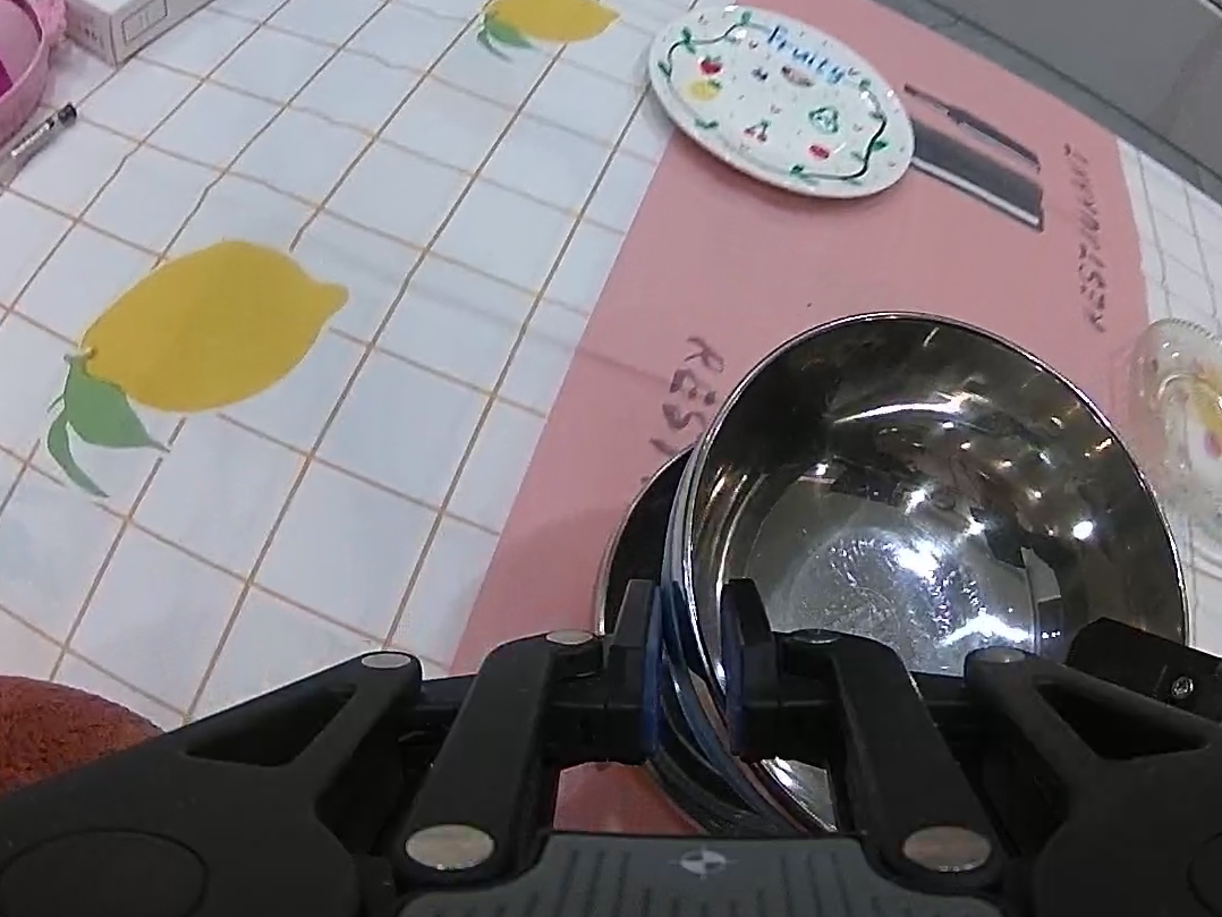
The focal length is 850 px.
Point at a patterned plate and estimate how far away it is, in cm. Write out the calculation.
Pixel: (788, 105)
Edges: (656, 38), (909, 165)
Span in pixels = √((909 − 656)² + (165 − 38)²) = 283 px
True span ≈ 14.7 cm
Distance = focal length × true span / span in pixels = 850 × 14.7 / 283 = 44.2 cm
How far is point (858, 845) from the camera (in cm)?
6.1
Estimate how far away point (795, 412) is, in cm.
18.9
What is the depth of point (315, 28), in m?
0.360
